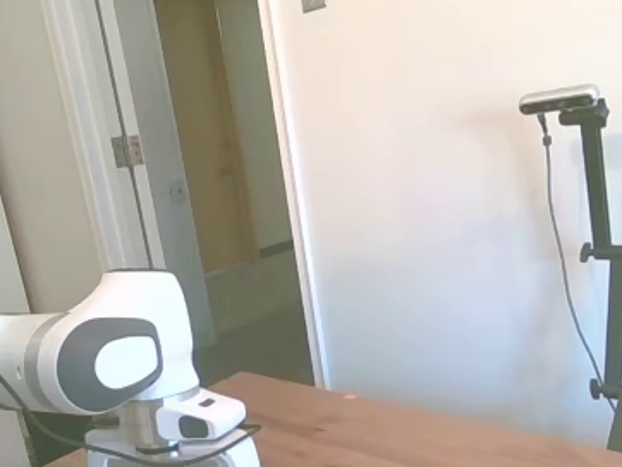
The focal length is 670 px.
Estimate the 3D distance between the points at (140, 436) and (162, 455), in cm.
4.2
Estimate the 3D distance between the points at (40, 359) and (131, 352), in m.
0.077
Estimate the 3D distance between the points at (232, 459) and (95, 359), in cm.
17.3
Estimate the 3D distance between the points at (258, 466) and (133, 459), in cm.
13.8
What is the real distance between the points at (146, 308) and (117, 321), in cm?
4.4
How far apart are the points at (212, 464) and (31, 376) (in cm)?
19.8
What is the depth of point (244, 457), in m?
0.684
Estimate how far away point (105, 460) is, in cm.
73.5
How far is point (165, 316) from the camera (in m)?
0.674
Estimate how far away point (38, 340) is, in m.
0.602
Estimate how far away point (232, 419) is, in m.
0.686
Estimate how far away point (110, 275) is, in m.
0.667
